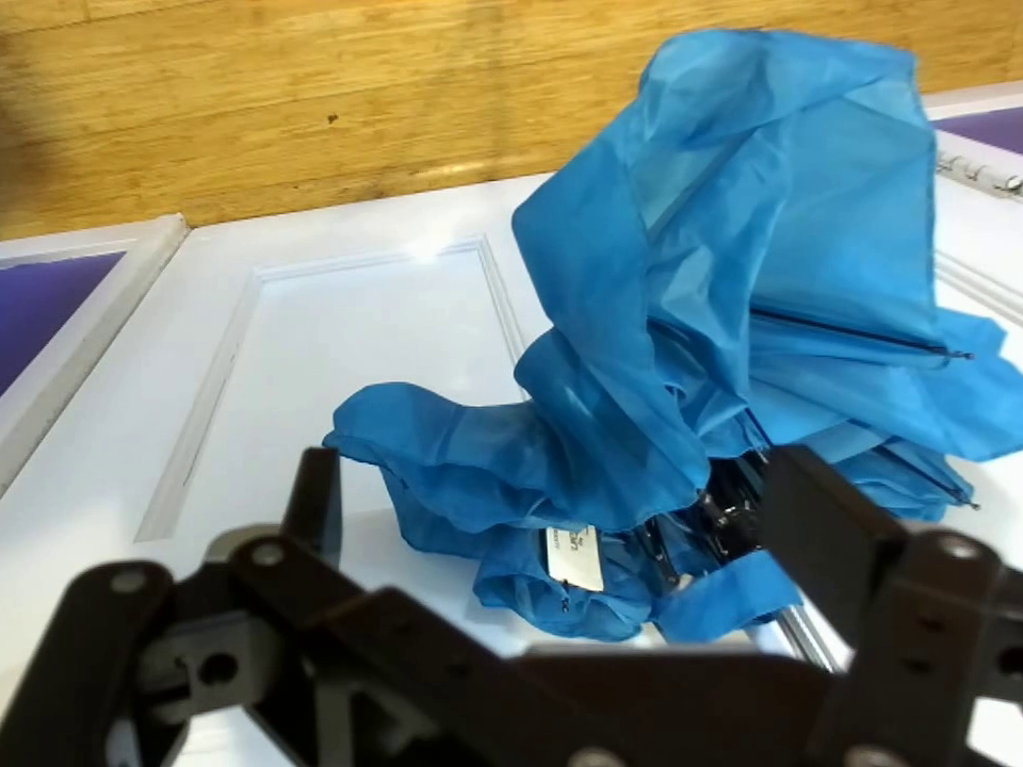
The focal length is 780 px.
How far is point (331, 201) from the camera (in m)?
1.220
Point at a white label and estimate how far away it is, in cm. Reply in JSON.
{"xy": [574, 559], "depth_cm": 38.0}
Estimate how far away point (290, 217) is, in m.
1.204
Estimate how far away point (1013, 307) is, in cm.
62.2
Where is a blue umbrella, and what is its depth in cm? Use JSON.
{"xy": [708, 278], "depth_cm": 32.9}
